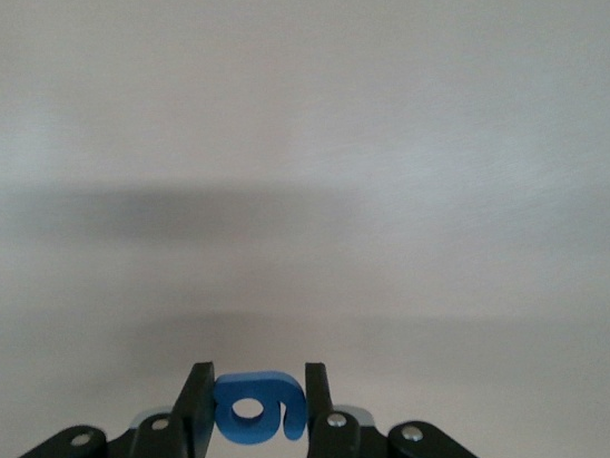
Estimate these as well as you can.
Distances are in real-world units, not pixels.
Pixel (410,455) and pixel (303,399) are 4.9 centimeters apart.
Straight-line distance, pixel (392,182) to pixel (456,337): 9.4 centimeters.
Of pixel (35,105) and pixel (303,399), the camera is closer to pixel (303,399).
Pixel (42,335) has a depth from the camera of 24.3 centimeters.
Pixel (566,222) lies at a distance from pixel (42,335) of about 30.3 centimeters.
